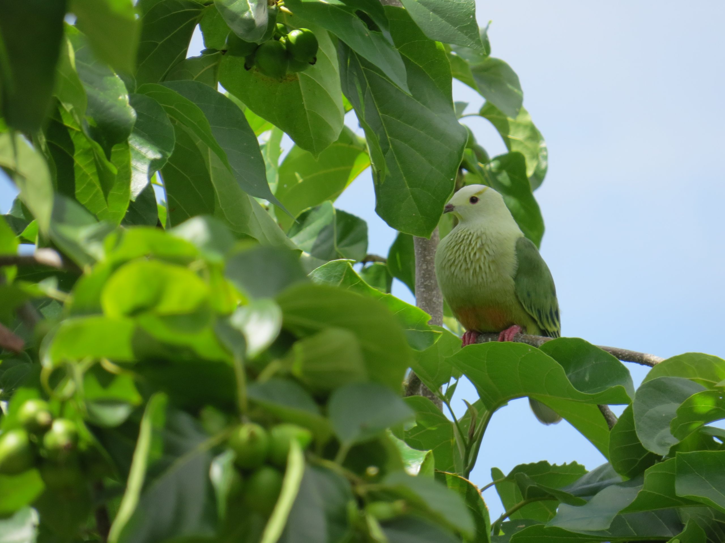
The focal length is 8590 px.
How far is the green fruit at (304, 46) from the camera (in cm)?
602.2
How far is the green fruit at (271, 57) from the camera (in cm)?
610.1
